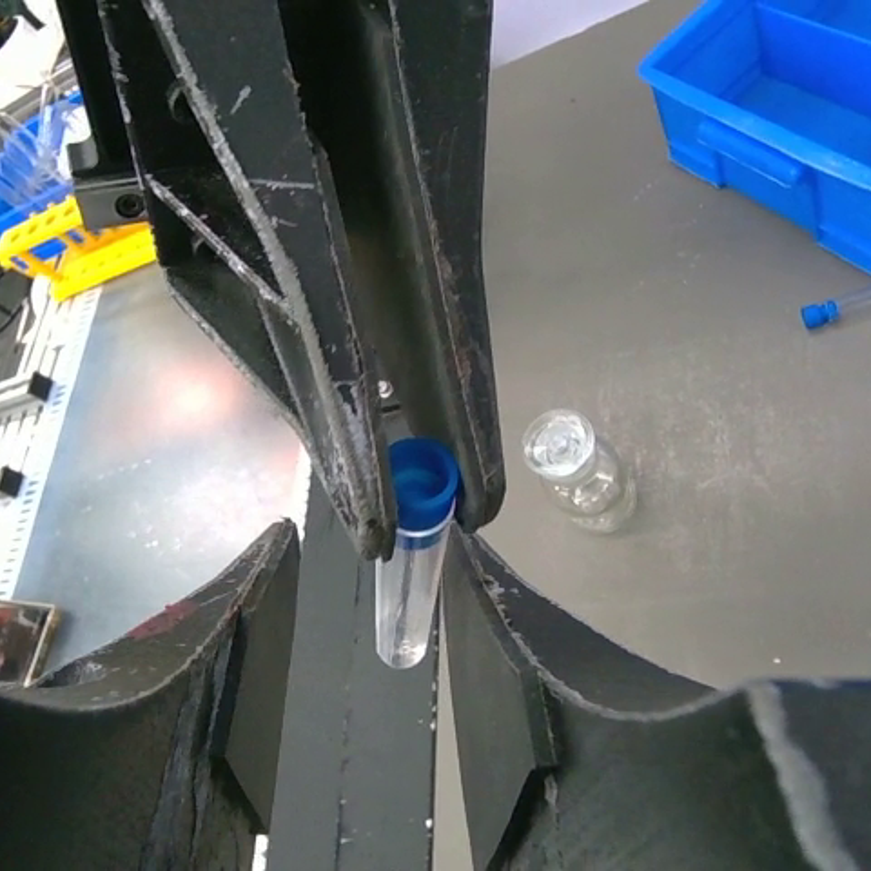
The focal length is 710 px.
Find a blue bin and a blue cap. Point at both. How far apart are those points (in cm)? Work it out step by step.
Blue bin: pixel (817, 107), depth ≈ 46.8 cm
Blue cap: pixel (427, 476), depth ≈ 11.0 cm
Difference in the image plane ≈ 36.1 cm
Depth difference = 46.8 − 11.0 = 35.8 cm
Straight-line distance = √(difference in the image plane² + depth difference²) = √(36.1² + 35.8²) = 50.8 cm
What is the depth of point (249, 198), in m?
0.097
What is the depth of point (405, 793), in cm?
42.2
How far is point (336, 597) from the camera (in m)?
0.502
